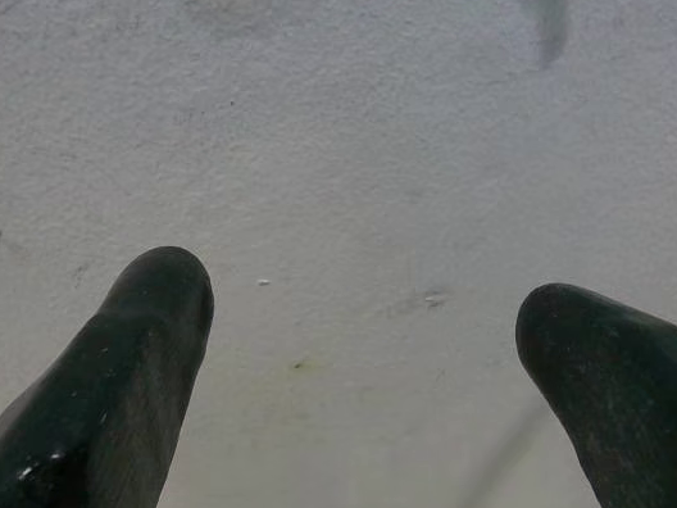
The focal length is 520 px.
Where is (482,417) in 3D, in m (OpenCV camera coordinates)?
(0.090, 0.103, 0.325)

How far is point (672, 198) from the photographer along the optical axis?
250 millimetres

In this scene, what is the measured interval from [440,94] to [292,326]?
0.125 metres

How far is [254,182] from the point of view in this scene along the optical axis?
0.656 feet

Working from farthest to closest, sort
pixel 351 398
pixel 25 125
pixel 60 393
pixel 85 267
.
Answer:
pixel 351 398, pixel 85 267, pixel 25 125, pixel 60 393

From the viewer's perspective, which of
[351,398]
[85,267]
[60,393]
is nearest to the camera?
[60,393]

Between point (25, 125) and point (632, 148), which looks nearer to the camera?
point (25, 125)

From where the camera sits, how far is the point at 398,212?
0.222m

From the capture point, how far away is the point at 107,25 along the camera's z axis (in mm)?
158

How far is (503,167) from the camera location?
0.219 metres

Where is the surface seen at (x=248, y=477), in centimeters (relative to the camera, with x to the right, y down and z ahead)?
(-5.6, 13.8, 31.6)

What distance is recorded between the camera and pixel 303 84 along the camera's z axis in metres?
0.182

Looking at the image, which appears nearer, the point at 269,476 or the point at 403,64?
the point at 403,64

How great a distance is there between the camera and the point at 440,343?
0.278 metres

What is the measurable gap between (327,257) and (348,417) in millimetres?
118

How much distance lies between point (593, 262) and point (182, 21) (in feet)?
0.718

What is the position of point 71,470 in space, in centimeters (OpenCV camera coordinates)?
(-2.9, 2.3, 5.5)

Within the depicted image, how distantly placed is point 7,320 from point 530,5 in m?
0.236

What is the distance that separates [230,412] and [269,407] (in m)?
0.021

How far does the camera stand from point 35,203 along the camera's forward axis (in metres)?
0.186

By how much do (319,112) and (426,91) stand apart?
0.040 meters

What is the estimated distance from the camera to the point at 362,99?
189mm

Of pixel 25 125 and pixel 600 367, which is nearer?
pixel 600 367
